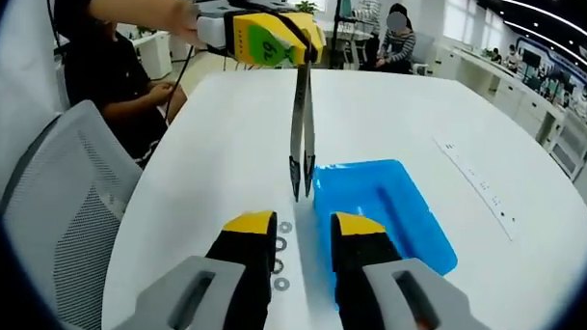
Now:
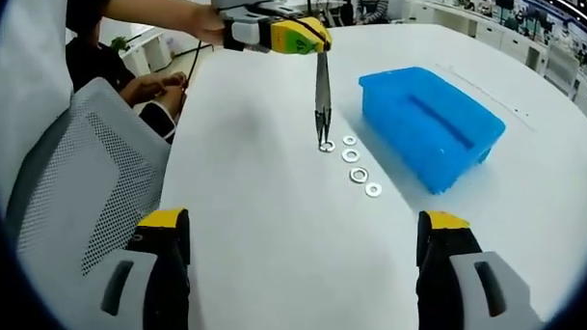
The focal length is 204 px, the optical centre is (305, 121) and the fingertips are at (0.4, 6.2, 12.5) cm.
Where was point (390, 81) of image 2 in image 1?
[354, 174]
